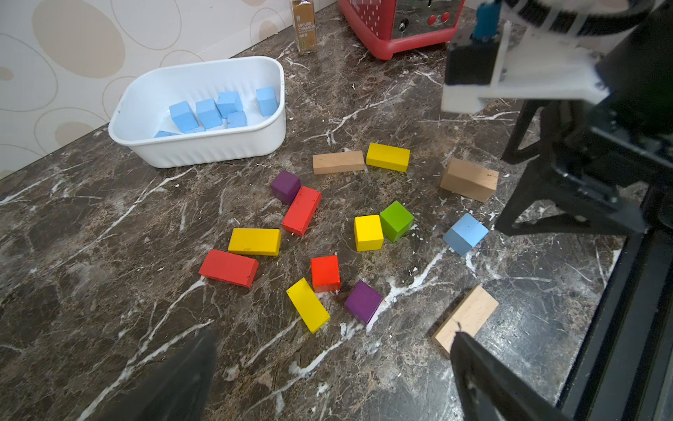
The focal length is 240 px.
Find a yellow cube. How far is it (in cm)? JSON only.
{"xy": [368, 224], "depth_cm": 27.7}
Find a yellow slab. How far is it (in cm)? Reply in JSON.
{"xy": [314, 314], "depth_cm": 24.8}
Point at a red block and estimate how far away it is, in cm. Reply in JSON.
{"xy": [225, 266], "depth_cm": 27.5}
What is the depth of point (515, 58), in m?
0.155
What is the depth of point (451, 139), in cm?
37.5
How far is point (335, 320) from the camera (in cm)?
25.6
